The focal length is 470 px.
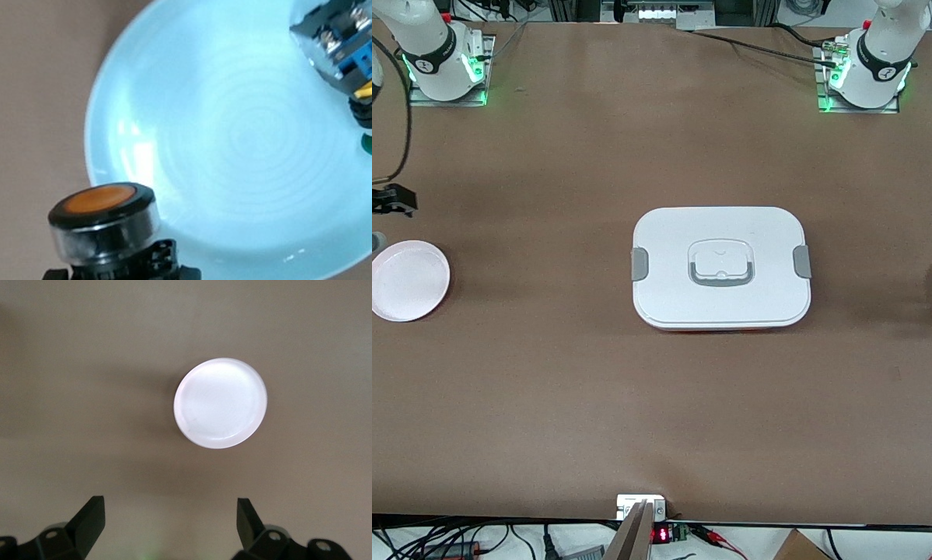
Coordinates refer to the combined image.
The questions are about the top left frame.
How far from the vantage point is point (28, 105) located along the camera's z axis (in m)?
0.25

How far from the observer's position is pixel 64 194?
0.888 ft

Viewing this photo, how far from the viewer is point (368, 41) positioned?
0.688 feet

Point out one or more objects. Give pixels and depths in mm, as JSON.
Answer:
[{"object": "blue plate", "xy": [246, 136], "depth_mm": 261}, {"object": "orange switch", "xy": [102, 221], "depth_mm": 146}]

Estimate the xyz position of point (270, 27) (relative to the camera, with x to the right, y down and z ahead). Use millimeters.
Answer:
(42, -57, 238)

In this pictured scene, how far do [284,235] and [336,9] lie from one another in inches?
5.43

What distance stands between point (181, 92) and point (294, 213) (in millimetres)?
101

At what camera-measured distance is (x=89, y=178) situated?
0.879 feet

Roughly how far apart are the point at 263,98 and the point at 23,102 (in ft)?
0.42

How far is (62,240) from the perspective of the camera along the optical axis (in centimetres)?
15.0

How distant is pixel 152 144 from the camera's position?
258 mm

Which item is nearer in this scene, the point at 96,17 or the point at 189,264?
the point at 96,17

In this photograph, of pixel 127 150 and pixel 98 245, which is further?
pixel 127 150

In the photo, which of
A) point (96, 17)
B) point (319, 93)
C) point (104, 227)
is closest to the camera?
point (104, 227)

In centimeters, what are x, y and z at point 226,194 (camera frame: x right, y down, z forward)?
(2.3, 3.1, 27.5)

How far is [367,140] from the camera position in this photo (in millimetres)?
247

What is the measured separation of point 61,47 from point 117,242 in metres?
0.13

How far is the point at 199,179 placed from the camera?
0.27 meters
